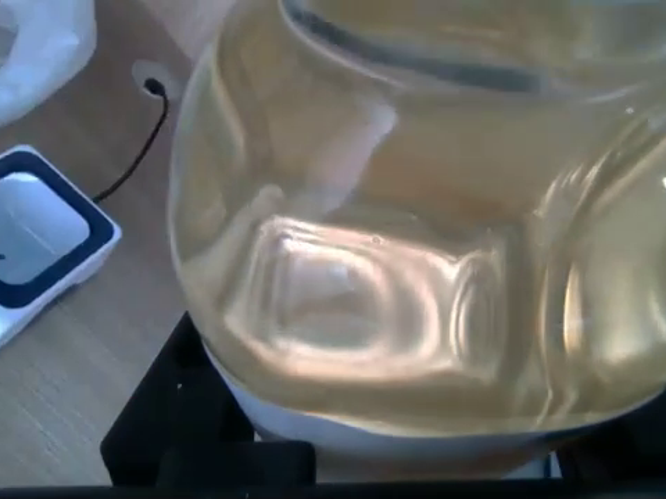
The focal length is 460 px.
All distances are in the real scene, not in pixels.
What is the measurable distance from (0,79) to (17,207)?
0.316 ft

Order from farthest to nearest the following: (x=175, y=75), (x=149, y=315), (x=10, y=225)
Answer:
(x=175, y=75)
(x=149, y=315)
(x=10, y=225)

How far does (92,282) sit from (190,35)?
1.158 ft

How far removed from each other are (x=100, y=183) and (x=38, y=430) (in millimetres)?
215

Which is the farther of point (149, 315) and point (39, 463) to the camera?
point (149, 315)

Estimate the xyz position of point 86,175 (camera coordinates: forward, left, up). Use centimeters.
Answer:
(41.5, 22.2, 6.7)

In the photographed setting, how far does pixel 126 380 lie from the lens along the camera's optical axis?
1.177ft

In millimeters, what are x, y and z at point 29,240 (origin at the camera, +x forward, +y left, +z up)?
(300, 198, 6)

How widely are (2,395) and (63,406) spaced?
37 millimetres

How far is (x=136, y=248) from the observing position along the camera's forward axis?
414mm

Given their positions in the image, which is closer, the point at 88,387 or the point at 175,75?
the point at 88,387

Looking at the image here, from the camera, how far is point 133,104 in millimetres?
487

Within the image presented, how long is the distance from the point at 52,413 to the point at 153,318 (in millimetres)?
104

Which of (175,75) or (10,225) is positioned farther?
(175,75)

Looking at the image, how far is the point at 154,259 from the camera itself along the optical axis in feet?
1.38

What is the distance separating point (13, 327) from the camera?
0.27 m

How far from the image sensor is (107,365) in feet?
1.16

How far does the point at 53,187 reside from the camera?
31.9 cm

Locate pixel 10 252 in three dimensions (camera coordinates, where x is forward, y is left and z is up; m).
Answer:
(0.288, 0.202, -0.002)

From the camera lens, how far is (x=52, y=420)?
314 mm

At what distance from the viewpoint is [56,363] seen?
1.085 feet

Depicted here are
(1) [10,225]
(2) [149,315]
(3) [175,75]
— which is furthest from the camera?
(3) [175,75]

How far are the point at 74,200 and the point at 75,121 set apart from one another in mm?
149
